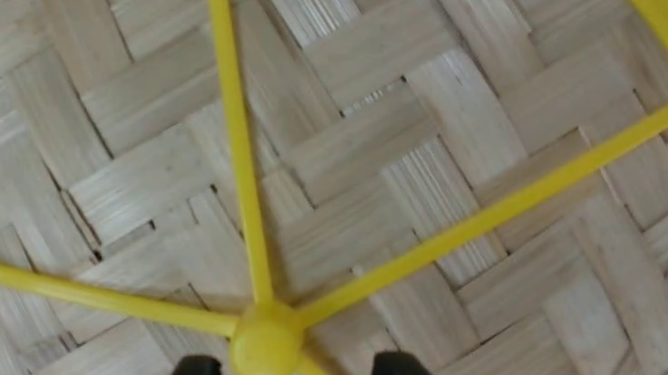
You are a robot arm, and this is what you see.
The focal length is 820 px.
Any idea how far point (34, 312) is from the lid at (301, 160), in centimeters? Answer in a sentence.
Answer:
The distance of point (34, 312) from the lid at (301, 160) is about 6.9 centimeters.
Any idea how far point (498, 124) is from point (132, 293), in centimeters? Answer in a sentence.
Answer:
The distance of point (498, 124) from point (132, 293) is about 8.6 centimeters.
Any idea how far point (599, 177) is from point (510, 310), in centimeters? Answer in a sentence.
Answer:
The distance of point (599, 177) from point (510, 310) is about 3.3 centimeters.
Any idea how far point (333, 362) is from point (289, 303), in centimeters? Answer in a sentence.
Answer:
The distance of point (333, 362) from point (289, 303) is about 1.6 centimeters.
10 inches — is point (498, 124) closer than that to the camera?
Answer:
Yes.
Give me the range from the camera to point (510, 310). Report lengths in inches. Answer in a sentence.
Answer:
The camera is separated from point (510, 310) by 7.0 inches.
